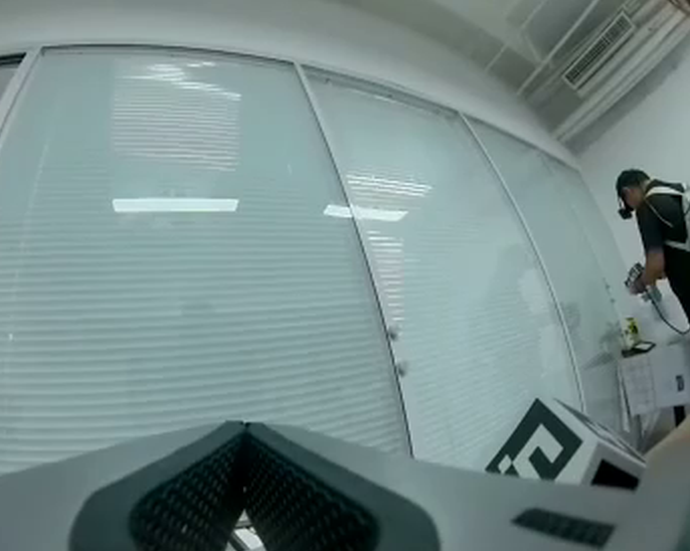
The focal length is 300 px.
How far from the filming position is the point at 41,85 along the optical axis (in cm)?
56.9

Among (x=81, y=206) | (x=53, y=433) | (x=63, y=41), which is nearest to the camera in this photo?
(x=53, y=433)

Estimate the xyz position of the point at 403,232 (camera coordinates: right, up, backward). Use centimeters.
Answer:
(19.5, 14.2, -104.1)

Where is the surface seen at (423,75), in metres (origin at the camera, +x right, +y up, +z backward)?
(0.571, 1.273, -1.845)

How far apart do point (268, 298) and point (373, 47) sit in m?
1.826

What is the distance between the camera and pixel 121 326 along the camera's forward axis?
50.5 cm

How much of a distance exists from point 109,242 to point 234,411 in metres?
0.482

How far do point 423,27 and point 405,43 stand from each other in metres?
0.482

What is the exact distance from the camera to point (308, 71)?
4.049ft

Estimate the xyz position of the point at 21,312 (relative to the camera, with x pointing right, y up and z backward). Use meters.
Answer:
(-0.654, -0.079, -0.390)

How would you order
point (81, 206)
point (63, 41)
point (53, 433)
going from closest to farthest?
point (53, 433) → point (81, 206) → point (63, 41)

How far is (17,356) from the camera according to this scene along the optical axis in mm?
360

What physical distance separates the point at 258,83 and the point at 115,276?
0.916 meters

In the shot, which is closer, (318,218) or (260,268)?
(260,268)

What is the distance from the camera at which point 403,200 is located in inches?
44.02

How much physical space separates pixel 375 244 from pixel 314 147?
1.283ft

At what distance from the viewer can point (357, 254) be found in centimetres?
89.4

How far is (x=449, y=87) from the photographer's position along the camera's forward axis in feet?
6.473

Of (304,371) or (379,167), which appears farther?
(379,167)

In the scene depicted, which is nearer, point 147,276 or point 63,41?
point 147,276

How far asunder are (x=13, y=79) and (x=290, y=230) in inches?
43.79

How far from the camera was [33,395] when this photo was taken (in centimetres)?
35.8

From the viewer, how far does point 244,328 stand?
64.4 centimetres
